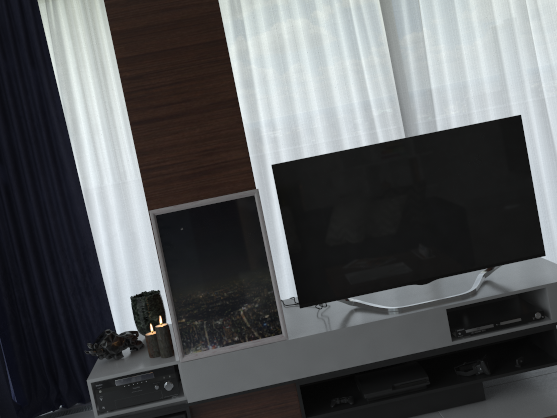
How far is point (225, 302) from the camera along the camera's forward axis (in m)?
4.04

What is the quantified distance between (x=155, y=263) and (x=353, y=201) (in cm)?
177

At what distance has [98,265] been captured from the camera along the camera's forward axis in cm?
544

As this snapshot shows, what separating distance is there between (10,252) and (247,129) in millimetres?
1619

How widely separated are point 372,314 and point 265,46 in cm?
206

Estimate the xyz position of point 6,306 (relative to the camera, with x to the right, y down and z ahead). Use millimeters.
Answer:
(-1638, 585, 5390)

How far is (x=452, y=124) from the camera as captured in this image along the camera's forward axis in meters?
5.58

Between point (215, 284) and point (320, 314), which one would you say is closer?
point (215, 284)

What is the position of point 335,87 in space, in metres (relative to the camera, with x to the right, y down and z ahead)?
(0.36, -0.77, 5.54)

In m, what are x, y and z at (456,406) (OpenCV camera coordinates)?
(0.84, 0.93, 4.19)

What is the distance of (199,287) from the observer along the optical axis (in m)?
4.03

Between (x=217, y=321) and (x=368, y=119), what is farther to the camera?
(x=368, y=119)

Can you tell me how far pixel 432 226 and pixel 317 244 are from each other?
0.56 m

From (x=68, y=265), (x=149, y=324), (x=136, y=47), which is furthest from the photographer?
(x=68, y=265)

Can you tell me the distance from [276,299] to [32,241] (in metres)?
2.01

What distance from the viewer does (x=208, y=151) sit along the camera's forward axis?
400 centimetres

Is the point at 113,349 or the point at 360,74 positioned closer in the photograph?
the point at 113,349

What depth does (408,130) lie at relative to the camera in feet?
18.1

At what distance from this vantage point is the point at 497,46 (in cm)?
547

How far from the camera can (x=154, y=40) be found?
3.93m

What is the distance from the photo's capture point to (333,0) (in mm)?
5465

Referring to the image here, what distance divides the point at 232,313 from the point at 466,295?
3.63 feet

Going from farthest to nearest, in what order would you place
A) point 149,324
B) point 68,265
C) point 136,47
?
point 68,265, point 149,324, point 136,47
